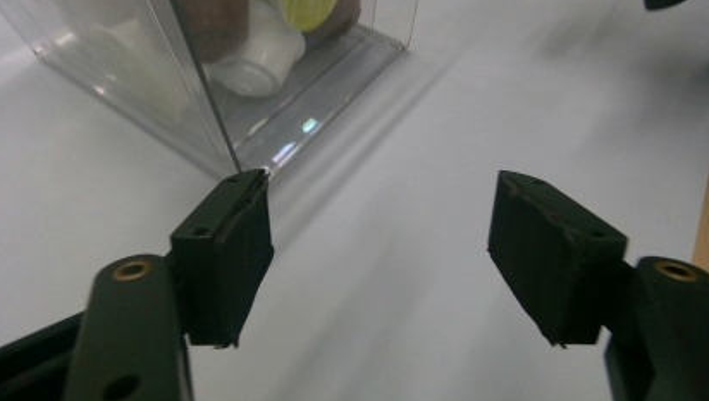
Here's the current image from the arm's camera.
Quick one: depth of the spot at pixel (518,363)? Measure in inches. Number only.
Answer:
6.0
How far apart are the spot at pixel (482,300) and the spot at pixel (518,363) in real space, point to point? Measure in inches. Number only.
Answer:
1.1
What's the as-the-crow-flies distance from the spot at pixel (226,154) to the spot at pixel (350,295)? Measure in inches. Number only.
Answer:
3.2
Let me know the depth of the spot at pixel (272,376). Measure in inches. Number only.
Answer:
5.9
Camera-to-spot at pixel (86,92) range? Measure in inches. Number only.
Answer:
8.9
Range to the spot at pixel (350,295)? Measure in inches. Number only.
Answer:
6.5
